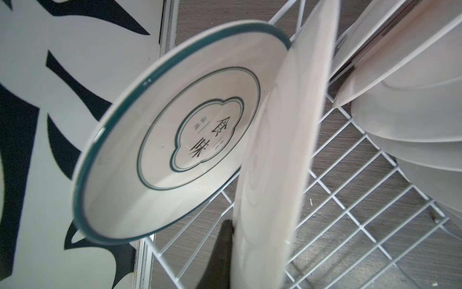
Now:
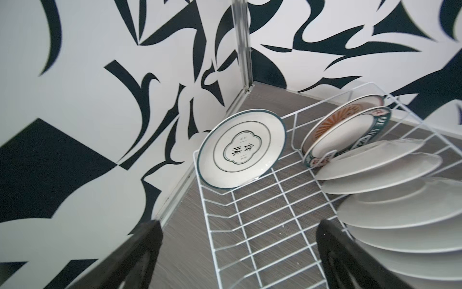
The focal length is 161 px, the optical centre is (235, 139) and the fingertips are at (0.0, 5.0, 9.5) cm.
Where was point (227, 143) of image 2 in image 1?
[170, 154]
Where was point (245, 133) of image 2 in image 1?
[198, 112]
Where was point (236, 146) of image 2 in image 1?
[193, 143]
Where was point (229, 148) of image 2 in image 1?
[181, 155]
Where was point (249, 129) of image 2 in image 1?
[205, 98]
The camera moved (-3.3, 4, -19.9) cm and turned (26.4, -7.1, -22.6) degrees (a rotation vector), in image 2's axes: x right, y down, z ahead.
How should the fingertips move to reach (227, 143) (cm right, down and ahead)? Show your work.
In image 1: (170, 154)
Lens distortion: small
Corrected for the turn = (170, 154) rotated by (-26.4, 7.1, 22.6) degrees = (170, 207)
Parallax in y = 207 − 143 = 64 px
Pixels from centre = 207 − 139 = 68 px
Depth = (focal length × move down − pixels from centre × move ahead) ÷ parallax = (161 × 4 − 68 × (-19.9)) ÷ 64 = (644 − (-1353.2)) ÷ 64 = 1997.2 ÷ 64 = 31.2 cm
Right of the camera = (x − centre x) × depth ÷ focal length = (227 − 235) × 31.2 ÷ 161 = -1.6 cm
Down from the camera = (y − centre y) × depth ÷ focal length = (143 − 139) × 31.2 ÷ 161 = 0.8 cm
From the fingertips = (right, down, depth) − fingertips = (-1.6, 0.8, 31.2) − (0.0, 5.0, 9.5) = (-1.6, -4.2, 21.7) cm
If I closed now, would that point be between the fingertips? no
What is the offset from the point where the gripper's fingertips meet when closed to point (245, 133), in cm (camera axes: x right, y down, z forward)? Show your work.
In image 1: (198, 112)
Lens distortion: small
Corrected for the turn = (198, 112) rotated by (-26.4, 7.1, 22.6) degrees = (216, 177)
Parallax in y = 177 − 133 = 44 px
Pixels from centre = 177 − 139 = 38 px
Depth = (focal length × move down − pixels from centre × move ahead) ÷ parallax = (161 × 4 − 38 × (-19.9)) ÷ 44 = (644 − (-756.2)) ÷ 44 = 1400.2 ÷ 44 = 31.8 cm
Right of the camera = (x − centre x) × depth ÷ focal length = (245 − 235) × 31.8 ÷ 161 = 2.0 cm
Down from the camera = (y − centre y) × depth ÷ focal length = (133 − 139) × 31.8 ÷ 161 = -1.2 cm
From the fingertips = (right, down, depth) − fingertips = (2.0, -1.2, 31.8) − (0.0, 5.0, 9.5) = (2.0, -6.2, 22.3) cm
If I closed now, would that point be between the fingertips? no
